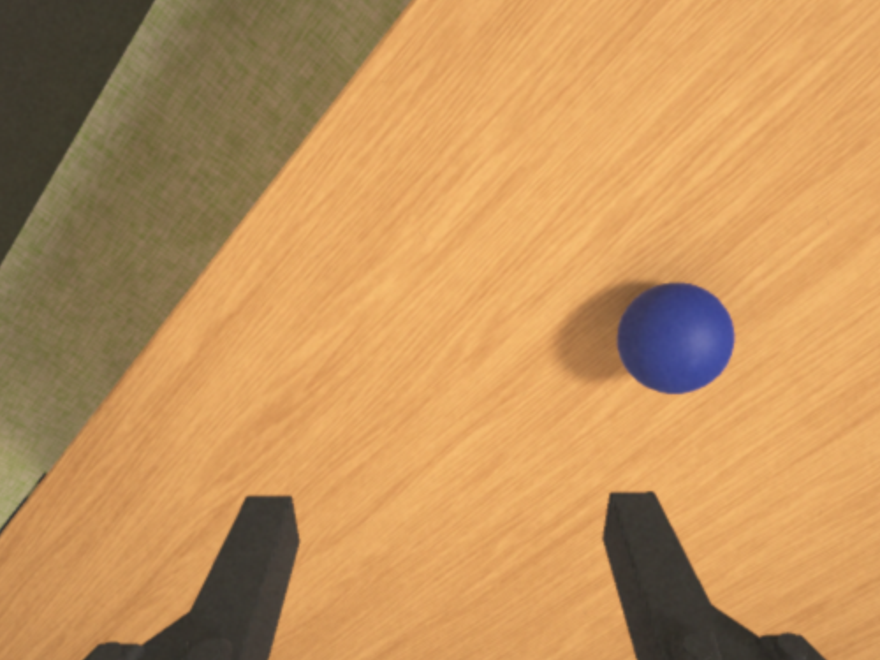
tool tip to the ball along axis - 8.6 inches
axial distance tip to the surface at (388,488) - 11.5 inches
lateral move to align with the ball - Right 5.0 inches
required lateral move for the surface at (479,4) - Right
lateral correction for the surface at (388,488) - Left
